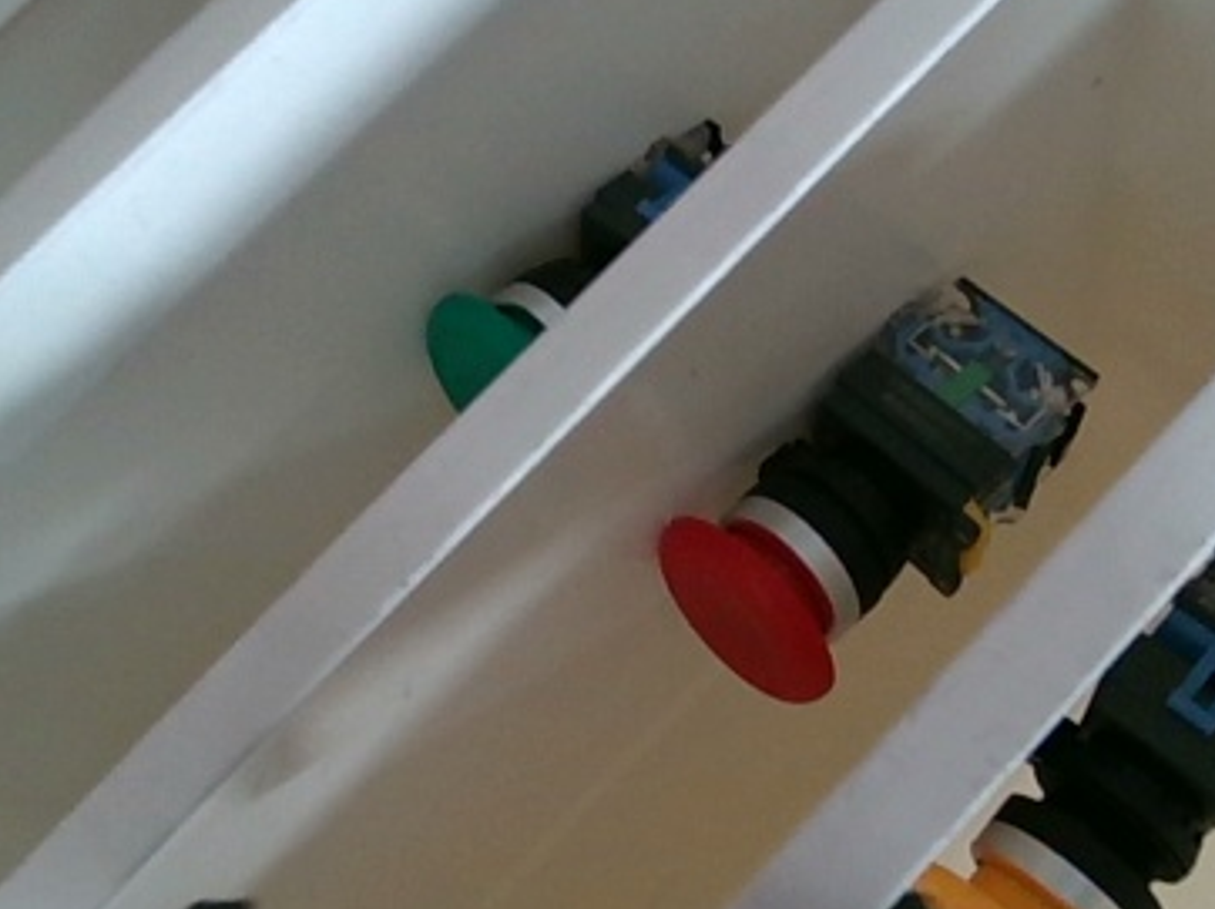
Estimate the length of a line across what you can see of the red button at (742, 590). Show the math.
Actual size ~ 4.2 cm
Opposite edges: (672, 521), (834, 682)
Size in the image = sqrt((834 - 672)**2 + (682 - 521)**2) = 228 px
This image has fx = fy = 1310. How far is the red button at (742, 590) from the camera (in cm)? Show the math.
Depth = focal length * actual size / size in the image = 1310 * 4.2 / 228 = 24.1 cm
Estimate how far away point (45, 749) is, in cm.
24.0
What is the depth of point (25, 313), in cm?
19.5
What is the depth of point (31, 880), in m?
0.159
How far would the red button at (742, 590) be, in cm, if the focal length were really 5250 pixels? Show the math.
Depth = focal length * actual size / size in the image = 5250 * 4.2 / 228 = 96.7 cm
